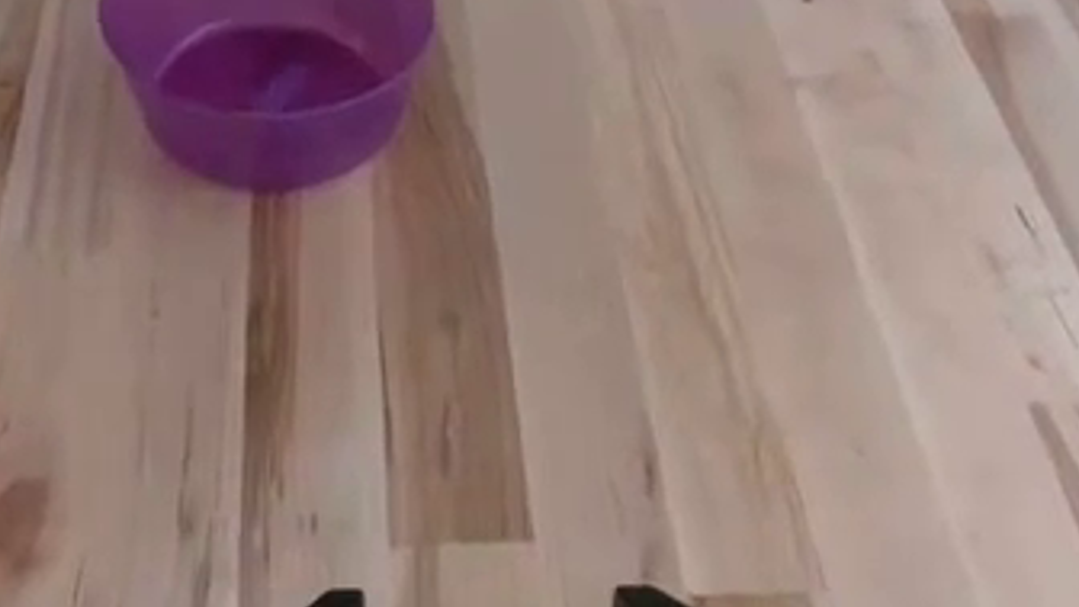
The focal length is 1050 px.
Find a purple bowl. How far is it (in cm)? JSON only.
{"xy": [268, 8], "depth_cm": 42.1}
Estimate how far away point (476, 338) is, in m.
0.354
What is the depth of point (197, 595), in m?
0.299
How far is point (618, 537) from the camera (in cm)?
31.9
